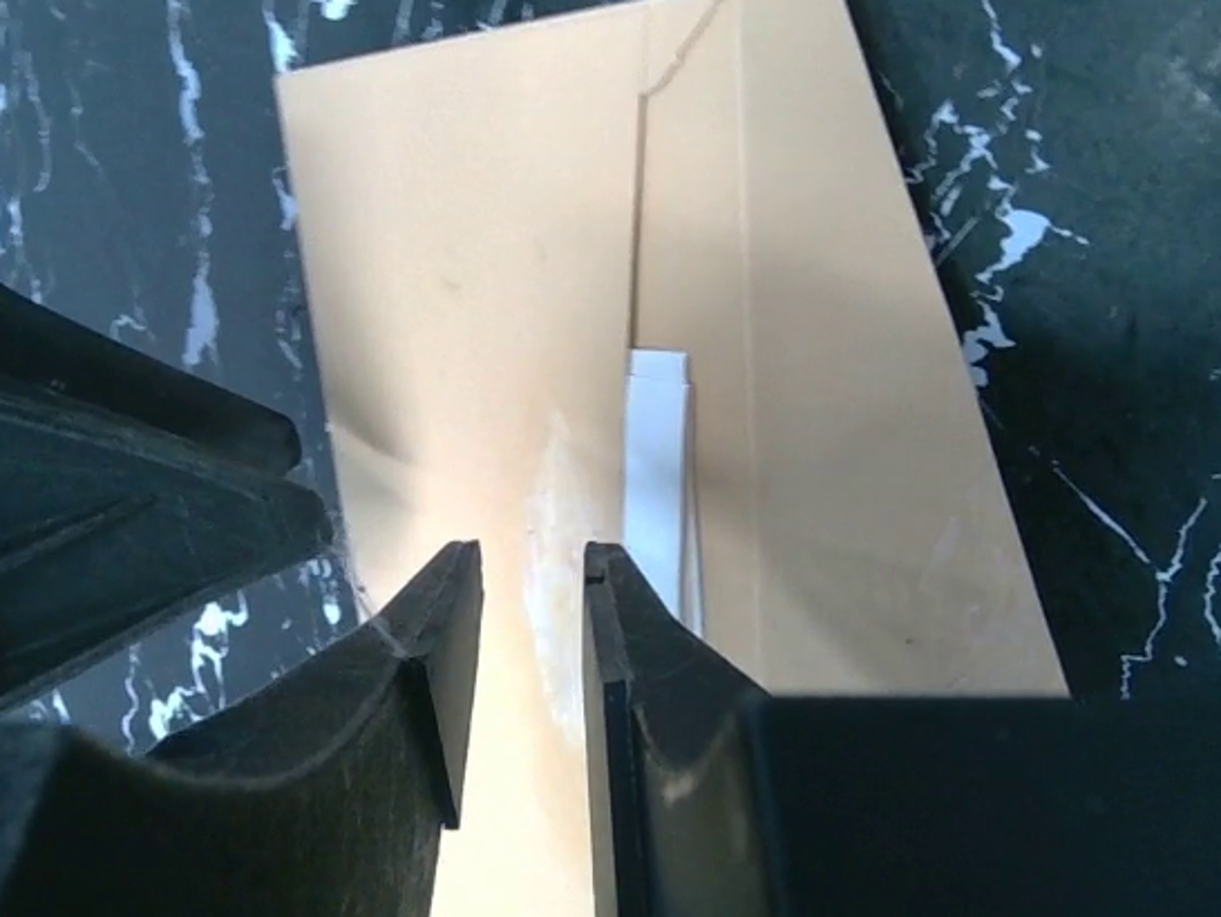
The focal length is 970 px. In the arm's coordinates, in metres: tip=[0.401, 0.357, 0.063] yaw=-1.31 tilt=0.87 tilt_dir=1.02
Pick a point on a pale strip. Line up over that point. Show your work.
Pale strip: pixel (658, 461)
Where the gripper would land: (659, 499)
Offset right in the image: about 0.000 m
Offset up in the image: about 0.007 m
Image right, in the arm's axes = (cos(yaw), sin(yaw)) = (cos(-1.31), sin(-1.31)) = (0.258, -0.966)
Image up, in the arm's axes = (-sin(yaw), cos(yaw)) = (0.966, 0.258)
Move = offset right * image right + offset up * image up = 0.000 * (0.258, -0.966) + 0.007 * (0.966, 0.258) = (0.007, 0.002) m
New position = tip + move = (0.401, 0.357) + (0.007, 0.002) = (0.408, 0.359) m
Distance to move = sqrt(0.007^2 + 0.002^2) = 0.007 m
Lined up before moving (within 0.02 m)? 0.007 < 0.02, so yes
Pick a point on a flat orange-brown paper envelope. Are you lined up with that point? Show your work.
Flat orange-brown paper envelope: pixel (477, 238)
Where the gripper would land: (659, 499)
Offset right in the image: about -0.043 m
Offset up in the image: about 0.045 m
Image right, in the arm's axes = (cos(yaw), sin(yaw)) = (cos(-1.31), sin(-1.31)) = (0.258, -0.966)
Image up, in the arm's axes = (-sin(yaw), cos(yaw)) = (0.966, 0.258)
Move = offset right * image right + offset up * image up = -0.043 * (0.258, -0.966) + 0.045 * (0.966, 0.258) = (0.032, 0.053) m
New position = tip + move = (0.401, 0.357) + (0.032, 0.053) = (0.433, 0.410) m
Distance to move = sqrt(0.032^2 + 0.053^2) = 0.062 m
Lined up (within 0.02 m)? 0.062 >= 0.02, so no
